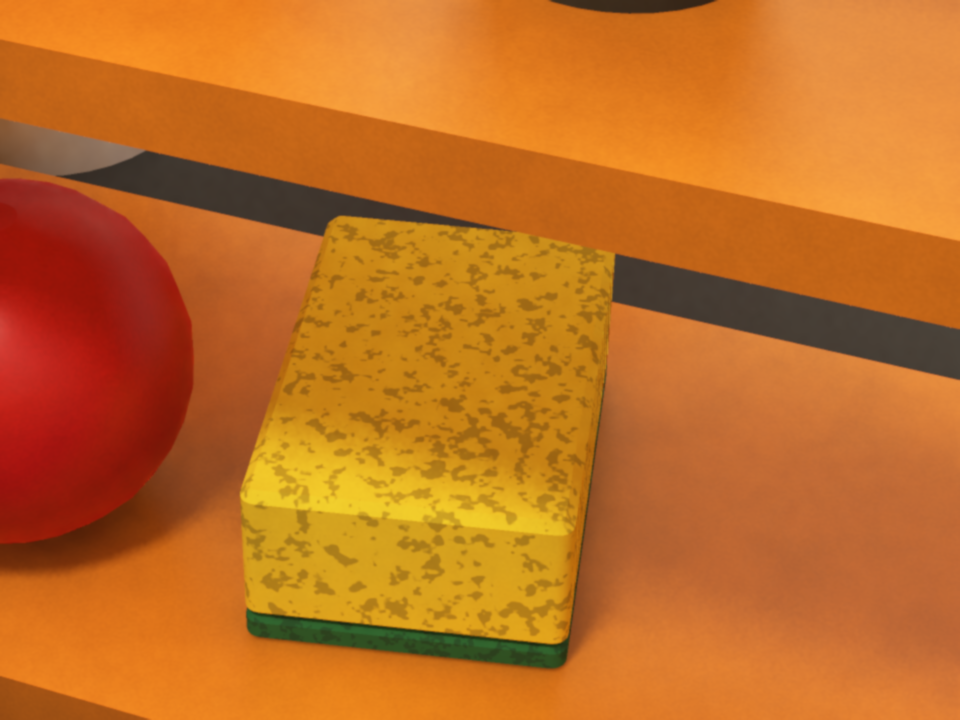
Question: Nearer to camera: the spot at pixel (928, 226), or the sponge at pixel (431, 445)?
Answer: The spot at pixel (928, 226).

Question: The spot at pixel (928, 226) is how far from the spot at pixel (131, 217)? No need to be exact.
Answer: About 12 inches.

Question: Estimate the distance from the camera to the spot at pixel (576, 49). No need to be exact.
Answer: About 15 inches.

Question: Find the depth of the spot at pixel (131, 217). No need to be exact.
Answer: About 23 inches.

